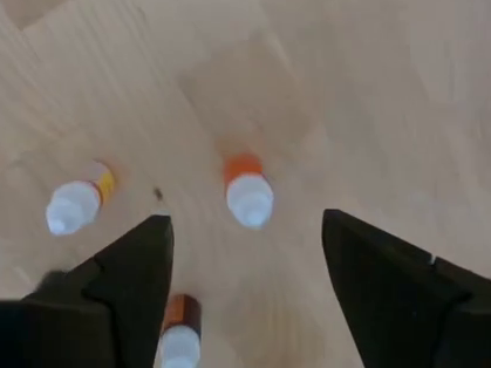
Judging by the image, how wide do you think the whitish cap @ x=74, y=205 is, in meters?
0.021m

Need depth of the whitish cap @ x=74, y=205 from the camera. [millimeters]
141mm

